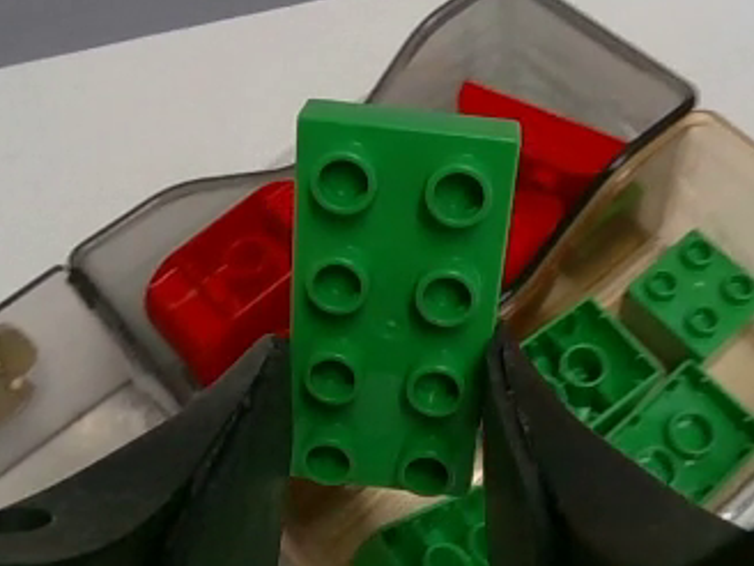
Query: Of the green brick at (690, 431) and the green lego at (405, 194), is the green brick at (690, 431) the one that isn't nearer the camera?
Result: yes
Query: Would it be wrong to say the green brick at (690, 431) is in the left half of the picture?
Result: yes
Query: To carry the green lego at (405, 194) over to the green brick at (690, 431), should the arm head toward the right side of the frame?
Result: yes
